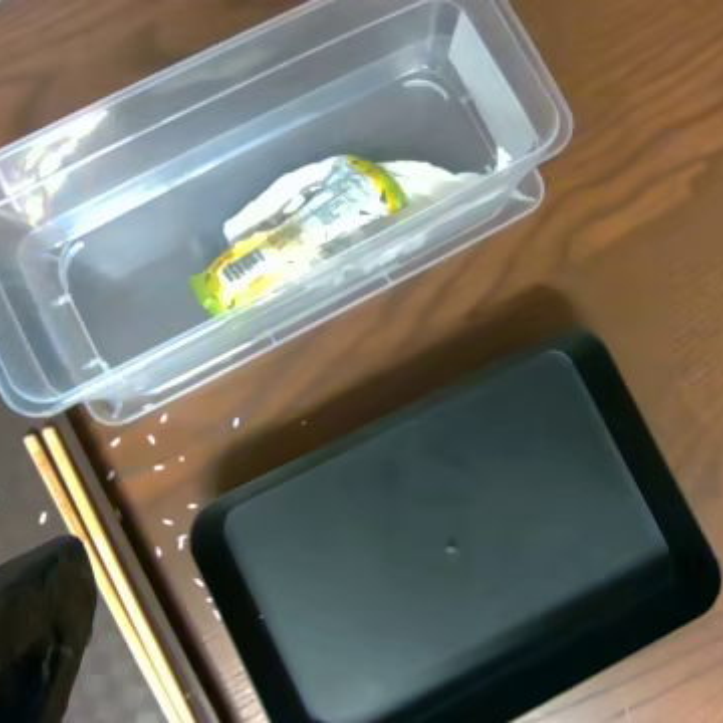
From the hand's current position, the black tray located at (444, 565) is to the right.
The approach-axis offset between the TCP and the black tray located at (444, 565) is 24.4 cm.
